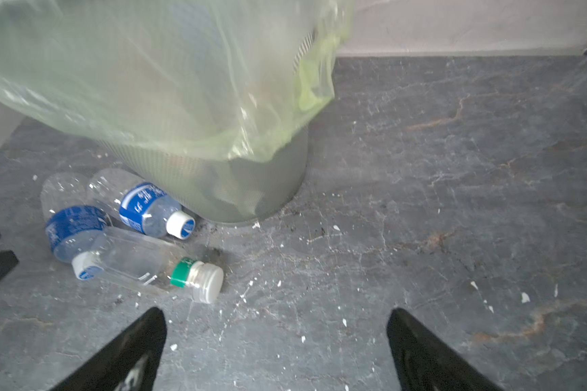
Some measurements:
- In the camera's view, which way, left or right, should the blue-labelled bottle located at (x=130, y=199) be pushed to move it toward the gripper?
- Right
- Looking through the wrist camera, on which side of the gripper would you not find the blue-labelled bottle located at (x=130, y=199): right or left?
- Right
